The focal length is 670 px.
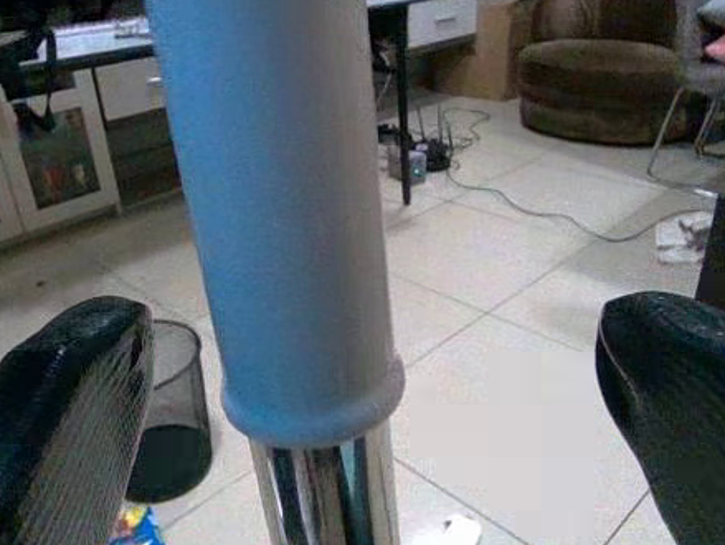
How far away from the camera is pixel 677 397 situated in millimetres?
84

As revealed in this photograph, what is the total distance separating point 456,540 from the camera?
105.5 centimetres

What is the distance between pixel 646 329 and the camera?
0.093 metres

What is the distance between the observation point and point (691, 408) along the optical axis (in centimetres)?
8.1

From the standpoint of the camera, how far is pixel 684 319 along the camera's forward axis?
0.311 feet
